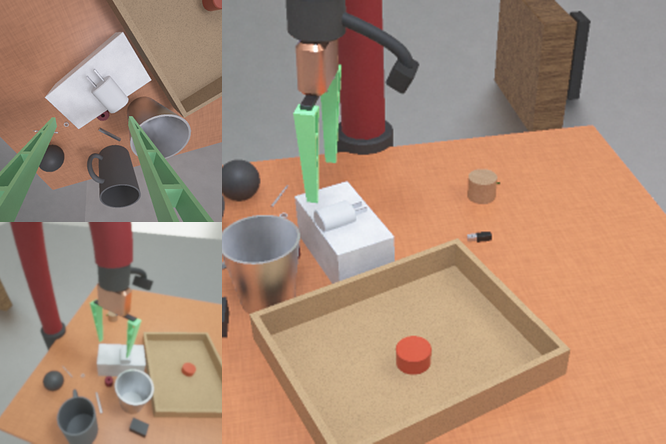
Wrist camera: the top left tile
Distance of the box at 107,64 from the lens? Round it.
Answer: 17cm
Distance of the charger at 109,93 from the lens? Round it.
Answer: 17cm
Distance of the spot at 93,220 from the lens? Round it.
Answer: 52cm
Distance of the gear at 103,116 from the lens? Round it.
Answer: 26cm
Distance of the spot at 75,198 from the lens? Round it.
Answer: 205cm
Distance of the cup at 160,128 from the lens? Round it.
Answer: 27cm
